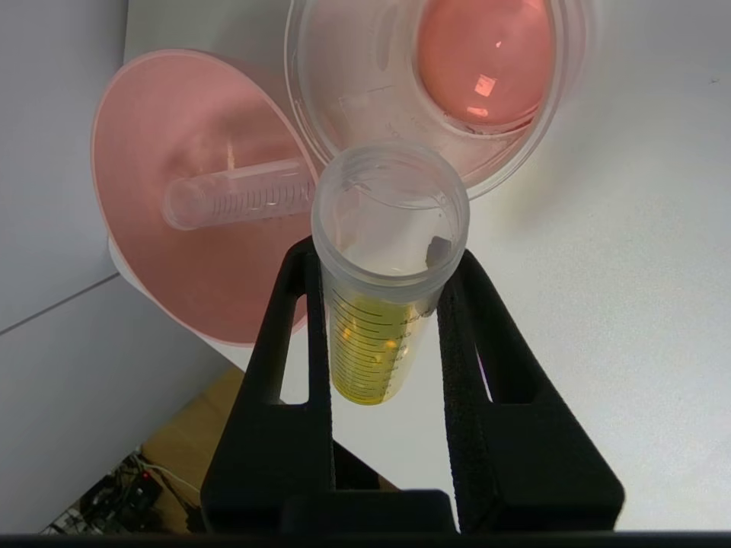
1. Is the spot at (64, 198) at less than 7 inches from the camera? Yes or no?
no
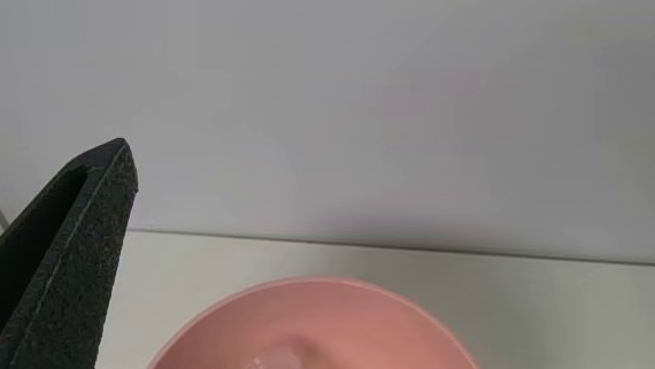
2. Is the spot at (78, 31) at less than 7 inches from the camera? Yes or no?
no
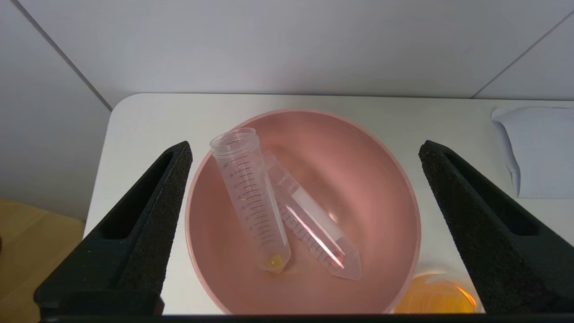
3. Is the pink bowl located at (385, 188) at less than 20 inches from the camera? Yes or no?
yes
